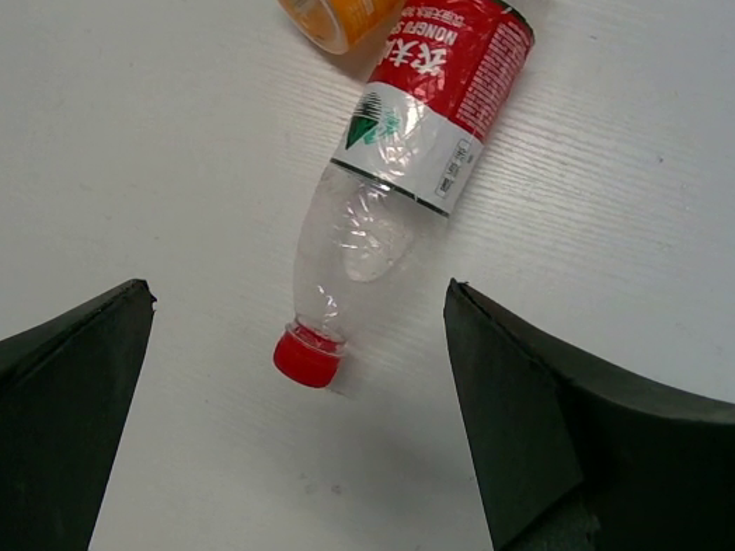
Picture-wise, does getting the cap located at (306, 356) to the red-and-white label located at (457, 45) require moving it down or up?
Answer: Up
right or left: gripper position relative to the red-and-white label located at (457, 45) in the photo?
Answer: Left
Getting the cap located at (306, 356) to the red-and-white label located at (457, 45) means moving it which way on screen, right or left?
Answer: Right
